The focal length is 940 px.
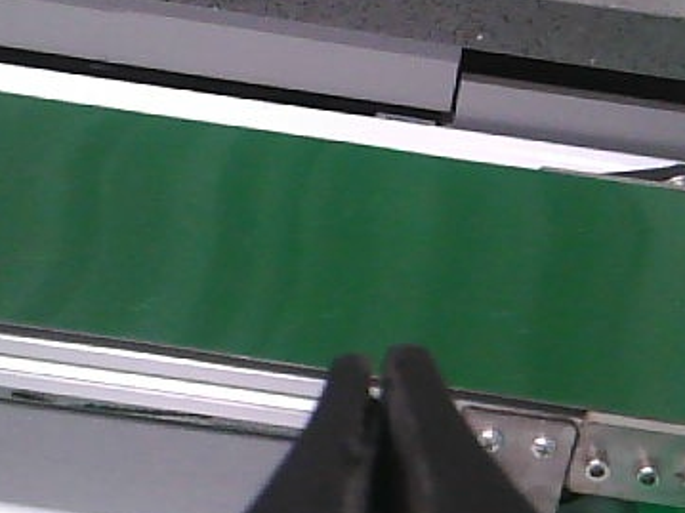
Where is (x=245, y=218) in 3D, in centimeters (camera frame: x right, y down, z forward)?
(-3.6, -1.4, 34.8)

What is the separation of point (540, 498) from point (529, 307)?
0.06 metres

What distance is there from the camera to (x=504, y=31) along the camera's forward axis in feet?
1.81

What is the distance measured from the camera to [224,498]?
331mm

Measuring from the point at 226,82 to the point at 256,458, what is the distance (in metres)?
0.32

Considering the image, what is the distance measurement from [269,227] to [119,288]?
2.48 inches

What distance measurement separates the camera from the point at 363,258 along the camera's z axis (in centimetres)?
33.4

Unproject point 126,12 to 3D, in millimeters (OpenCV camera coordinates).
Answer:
(-135, -153, 585)

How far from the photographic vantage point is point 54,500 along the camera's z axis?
1.064 ft

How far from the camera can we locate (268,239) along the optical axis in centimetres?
33.8

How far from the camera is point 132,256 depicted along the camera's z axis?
1.050 ft

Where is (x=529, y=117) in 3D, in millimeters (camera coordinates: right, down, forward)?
(121, -90, 597)

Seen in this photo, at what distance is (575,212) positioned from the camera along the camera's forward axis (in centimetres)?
37.7

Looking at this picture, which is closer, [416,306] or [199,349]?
[199,349]

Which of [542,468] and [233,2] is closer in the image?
[542,468]

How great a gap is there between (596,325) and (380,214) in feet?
0.30

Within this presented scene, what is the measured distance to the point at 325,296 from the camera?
31.3 centimetres

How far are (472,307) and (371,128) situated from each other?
28.7cm

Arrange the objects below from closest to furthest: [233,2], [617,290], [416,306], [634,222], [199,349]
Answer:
[199,349]
[416,306]
[617,290]
[634,222]
[233,2]

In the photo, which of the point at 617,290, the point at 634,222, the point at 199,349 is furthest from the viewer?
the point at 634,222

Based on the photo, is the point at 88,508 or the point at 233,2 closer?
the point at 88,508

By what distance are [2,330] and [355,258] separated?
0.12m

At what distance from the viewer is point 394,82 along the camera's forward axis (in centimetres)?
59.1
